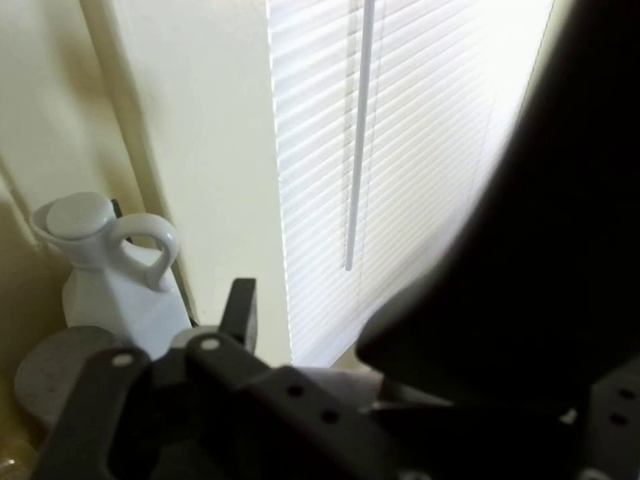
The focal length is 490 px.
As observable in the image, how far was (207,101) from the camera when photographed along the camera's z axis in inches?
9.83

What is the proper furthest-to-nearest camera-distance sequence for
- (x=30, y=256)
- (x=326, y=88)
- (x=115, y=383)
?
(x=326, y=88) > (x=30, y=256) > (x=115, y=383)

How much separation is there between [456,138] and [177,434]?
79.4 centimetres

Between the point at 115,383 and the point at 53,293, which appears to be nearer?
the point at 115,383

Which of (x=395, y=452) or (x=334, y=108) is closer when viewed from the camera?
(x=395, y=452)

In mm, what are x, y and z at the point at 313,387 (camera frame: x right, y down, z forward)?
(-1, 28, 93)

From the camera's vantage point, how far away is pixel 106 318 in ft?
0.72

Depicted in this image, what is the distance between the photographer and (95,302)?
0.22 meters

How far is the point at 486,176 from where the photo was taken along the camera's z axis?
106.6 cm

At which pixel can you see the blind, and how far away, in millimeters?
[416,133], 703 millimeters

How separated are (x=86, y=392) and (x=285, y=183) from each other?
421 millimetres

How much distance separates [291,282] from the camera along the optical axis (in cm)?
61.3

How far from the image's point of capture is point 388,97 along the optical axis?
59.0cm

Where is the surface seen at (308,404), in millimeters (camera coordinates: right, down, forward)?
(-2, 30, 88)

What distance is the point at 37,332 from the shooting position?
0.830 ft

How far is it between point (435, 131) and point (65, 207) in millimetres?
632

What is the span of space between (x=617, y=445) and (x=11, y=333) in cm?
26.1

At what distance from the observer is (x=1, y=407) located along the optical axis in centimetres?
18.4
